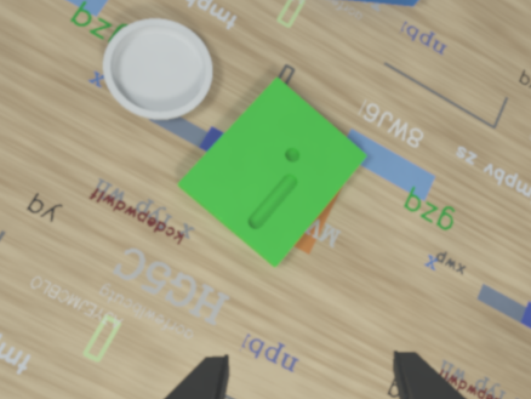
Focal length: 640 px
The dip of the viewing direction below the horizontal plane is 76 deg.
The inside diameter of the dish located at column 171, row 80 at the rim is 6 centimeters.
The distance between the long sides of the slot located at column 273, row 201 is 1 centimeter.
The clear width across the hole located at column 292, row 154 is 1 centimeter.
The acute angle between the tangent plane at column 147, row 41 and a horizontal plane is 1 deg.
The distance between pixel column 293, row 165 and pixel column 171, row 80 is 10 centimeters.
